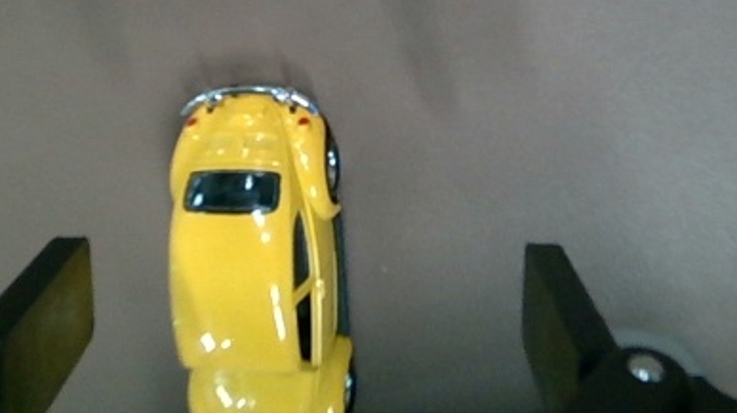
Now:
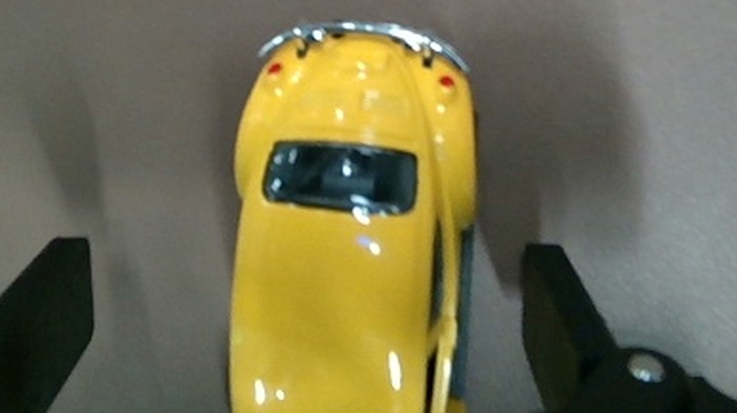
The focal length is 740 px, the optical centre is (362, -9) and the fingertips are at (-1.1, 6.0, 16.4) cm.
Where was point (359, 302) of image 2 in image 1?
[251, 275]
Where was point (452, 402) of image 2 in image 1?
[338, 339]
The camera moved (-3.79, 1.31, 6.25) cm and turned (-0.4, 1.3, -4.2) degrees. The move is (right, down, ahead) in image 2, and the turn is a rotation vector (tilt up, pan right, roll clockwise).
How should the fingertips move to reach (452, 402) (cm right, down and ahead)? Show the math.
Same point in image 1: (338, 339)
Lens distortion: small
Without the rotation = (338, 339) rotated by (0.4, -1.3, 4.2) degrees = (296, 330)
Shift in x = 296 − 452 = -156 px
Pixels from centre = 296 − 362 = -66 px
Depth = (focal length × move right − pixels from centre × move ahead) / shift = (740 × (-3.79) − (-66) × 6.25) / (-156) = (-2804.6 − (-412.5)) / (-156) = -2392.1 / (-156) = 15.3 cm
Right of the camera = (x − centre x) × depth / focal length = (452 − 362) × 15.3 / 740 = 1.9 cm
Down from the camera = (y − centre y) × depth / focal length = (402 − (-9)) × 15.3 / 740 = 8.5 cm
Offset = (right, down, depth) − fingertips = (1.9, 8.5, 15.3) − (-1.1, 6.0, 16.4) = (3.0, 2.5, -1.1) cm
Is that point where the fingertips would close? no
